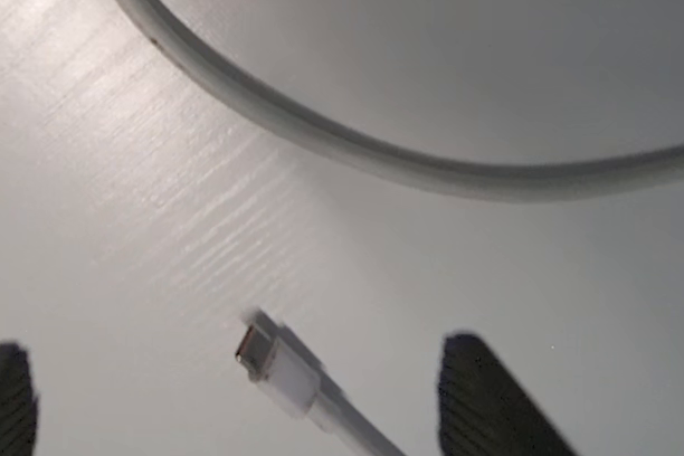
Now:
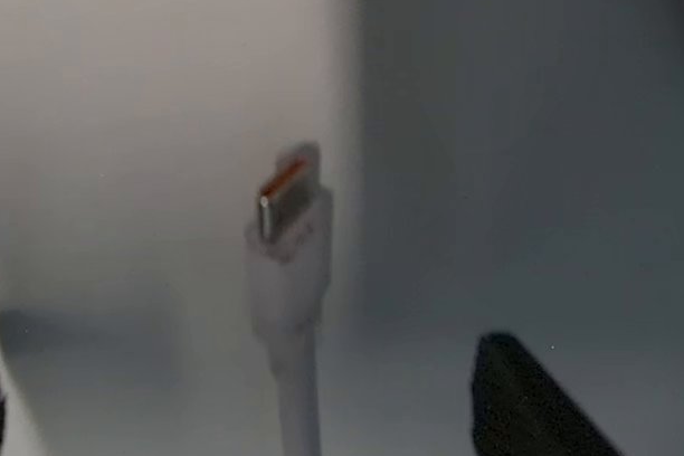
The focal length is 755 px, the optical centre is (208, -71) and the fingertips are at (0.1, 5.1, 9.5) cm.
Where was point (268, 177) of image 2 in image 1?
[240, 341]
